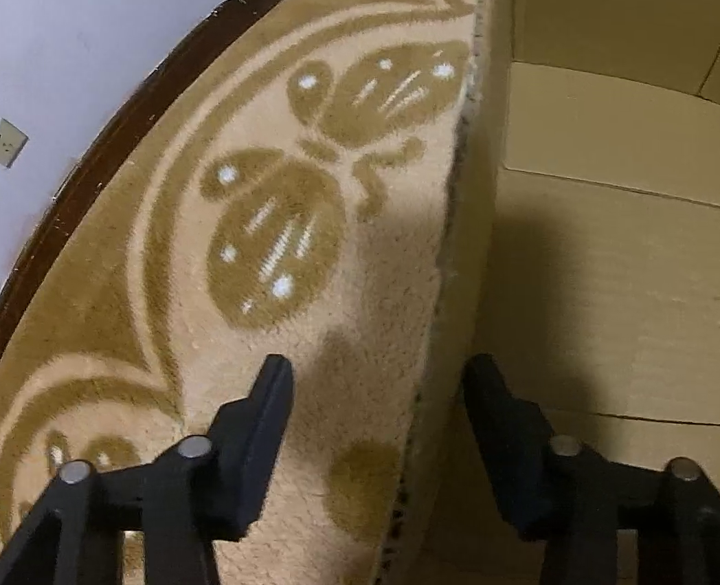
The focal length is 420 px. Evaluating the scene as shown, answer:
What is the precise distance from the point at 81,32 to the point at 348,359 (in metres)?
0.94

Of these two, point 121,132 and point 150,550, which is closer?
point 150,550

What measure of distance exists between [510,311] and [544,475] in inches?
3.71

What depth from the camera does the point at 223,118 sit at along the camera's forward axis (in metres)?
0.25

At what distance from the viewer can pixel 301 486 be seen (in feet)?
0.54

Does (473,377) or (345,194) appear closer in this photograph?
(473,377)

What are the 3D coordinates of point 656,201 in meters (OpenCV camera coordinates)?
(0.132, -0.038, 0.153)

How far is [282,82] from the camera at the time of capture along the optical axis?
24.3 centimetres

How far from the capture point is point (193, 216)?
22.7 cm

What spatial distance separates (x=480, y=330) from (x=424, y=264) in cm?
3.9

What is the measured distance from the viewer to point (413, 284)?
0.18 metres

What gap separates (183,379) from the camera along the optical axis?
0.20 meters

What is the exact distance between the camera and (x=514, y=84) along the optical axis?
0.600ft

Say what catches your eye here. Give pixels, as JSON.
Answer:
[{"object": "carton wall", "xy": [470, 191]}]

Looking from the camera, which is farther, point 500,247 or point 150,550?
point 500,247

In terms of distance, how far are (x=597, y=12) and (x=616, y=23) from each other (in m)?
0.01

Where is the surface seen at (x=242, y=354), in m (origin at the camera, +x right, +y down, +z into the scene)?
(-0.055, 0.029, 0.193)

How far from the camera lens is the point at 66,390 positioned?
219 millimetres
